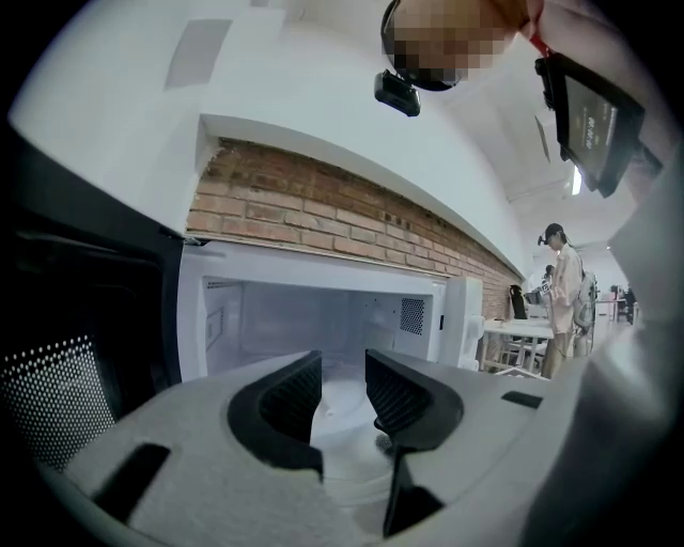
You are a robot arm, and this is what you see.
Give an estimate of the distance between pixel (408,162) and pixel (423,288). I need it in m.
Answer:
0.603 meters
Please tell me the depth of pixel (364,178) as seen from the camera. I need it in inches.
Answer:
24.1 inches
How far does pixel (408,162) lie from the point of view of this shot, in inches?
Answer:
21.7 inches
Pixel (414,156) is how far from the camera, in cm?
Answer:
56.6 centimeters
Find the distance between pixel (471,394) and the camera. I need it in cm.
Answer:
4.6 centimeters
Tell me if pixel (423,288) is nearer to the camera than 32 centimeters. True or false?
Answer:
True
